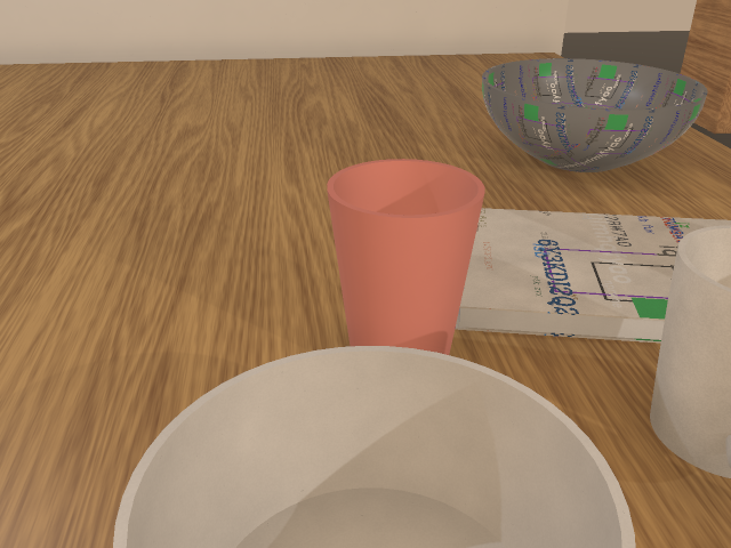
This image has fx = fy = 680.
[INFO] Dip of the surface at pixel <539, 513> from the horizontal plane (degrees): 78 deg
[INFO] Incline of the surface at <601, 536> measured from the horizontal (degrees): 87 deg
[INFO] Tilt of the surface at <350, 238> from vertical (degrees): 7 deg
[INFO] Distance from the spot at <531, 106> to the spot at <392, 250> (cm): 30.1 centimetres
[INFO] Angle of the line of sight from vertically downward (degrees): 61 deg
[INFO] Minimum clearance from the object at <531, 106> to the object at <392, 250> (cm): 22.8 centimetres
